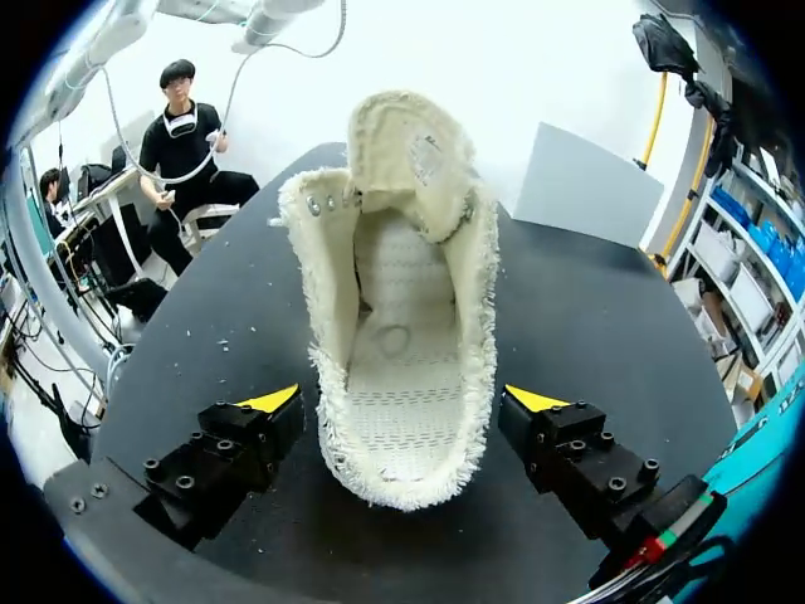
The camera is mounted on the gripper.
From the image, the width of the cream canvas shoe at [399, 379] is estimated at 8 cm.
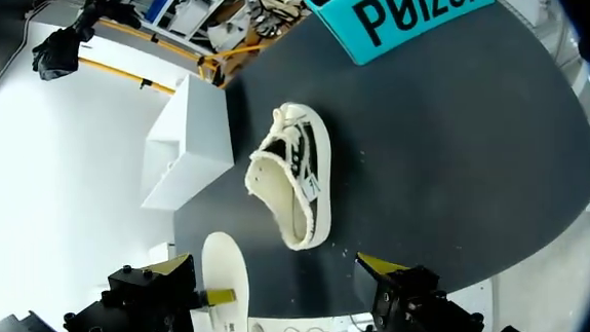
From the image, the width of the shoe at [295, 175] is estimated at 14 cm.
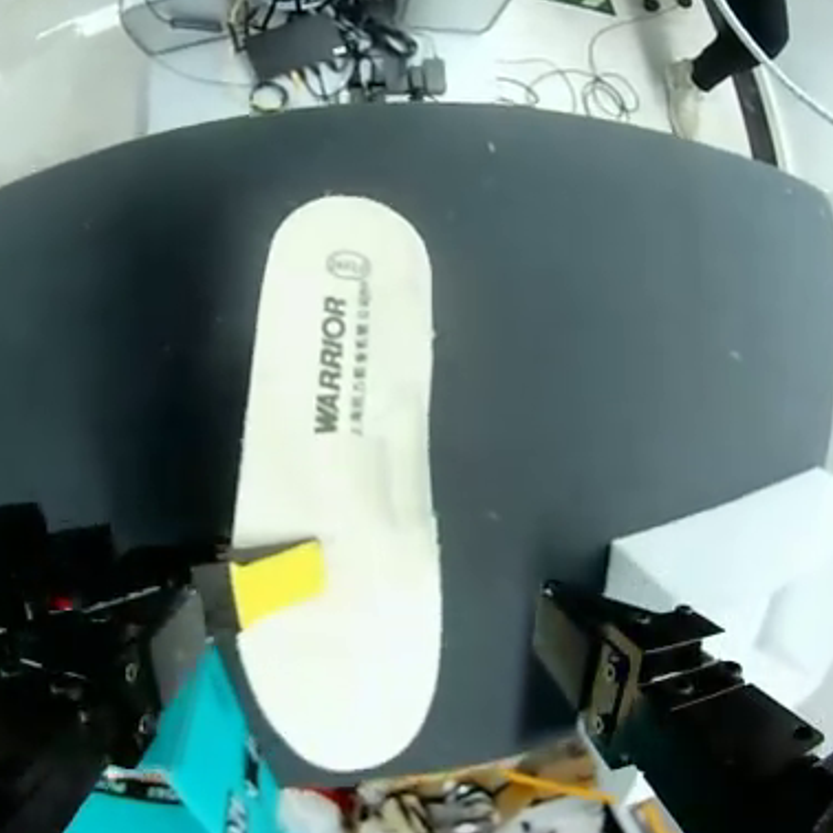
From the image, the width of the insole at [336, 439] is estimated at 7 cm.
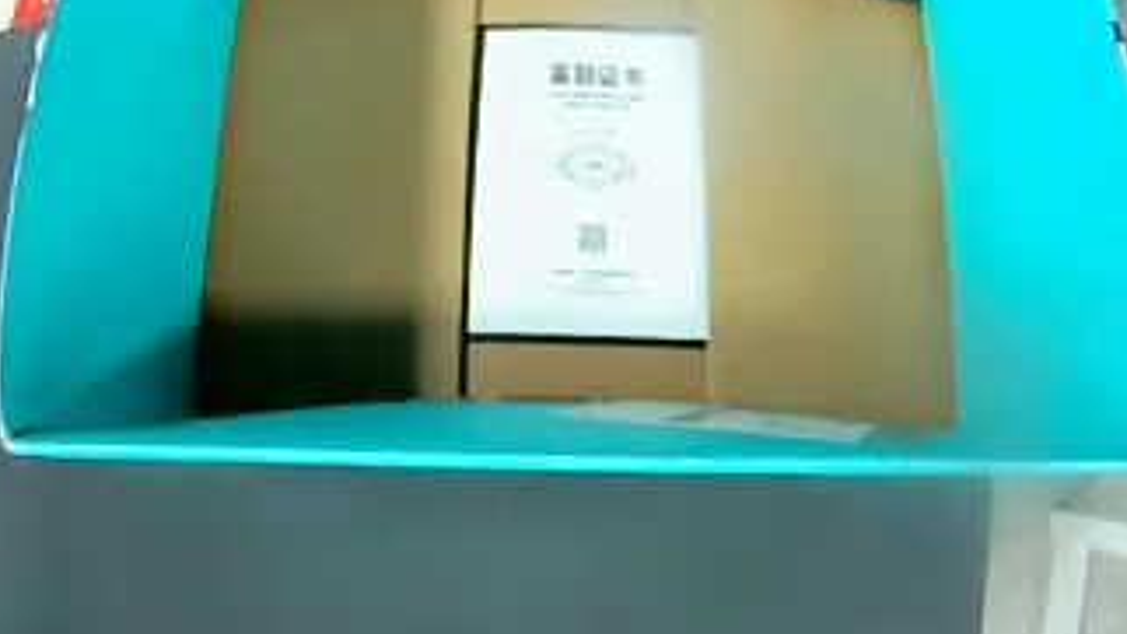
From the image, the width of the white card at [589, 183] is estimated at 11 cm.
